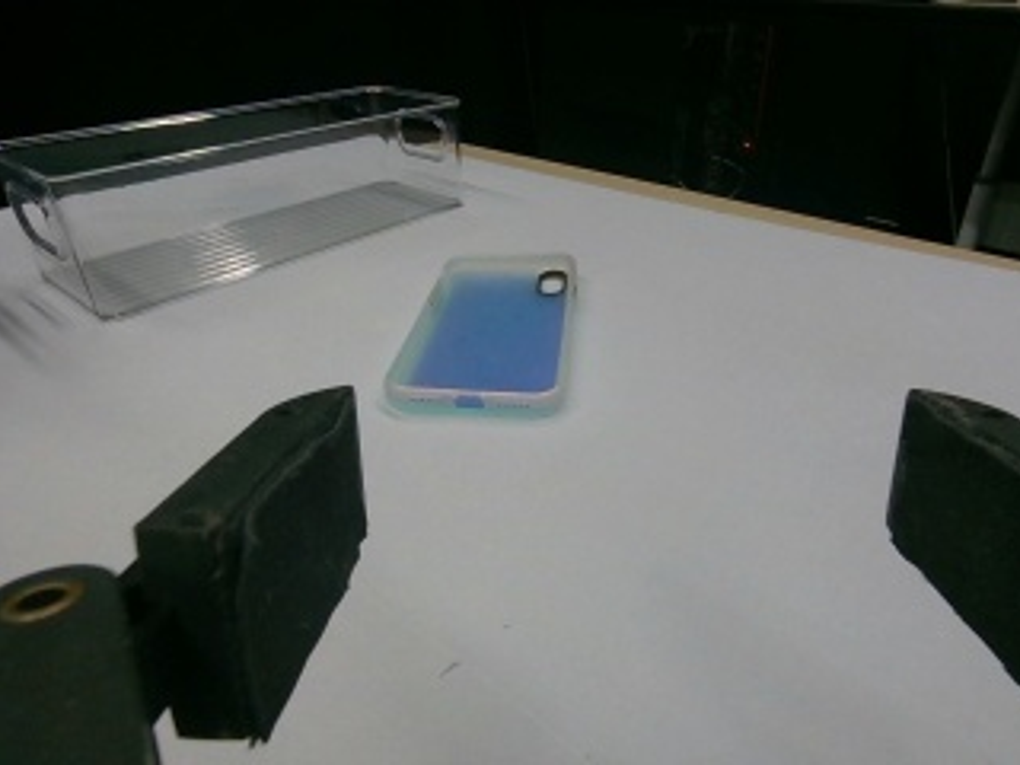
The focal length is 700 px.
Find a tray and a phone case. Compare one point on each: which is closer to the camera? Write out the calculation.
Tray: at (170, 202), depth ≈ 35.2 cm
Phone case: at (479, 364), depth ≈ 30.6 cm
Compare the depths: 30.6 < 35.2
Closer to the camera: phone case
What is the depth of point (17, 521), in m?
0.23
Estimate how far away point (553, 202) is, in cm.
51.1
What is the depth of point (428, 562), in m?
0.21
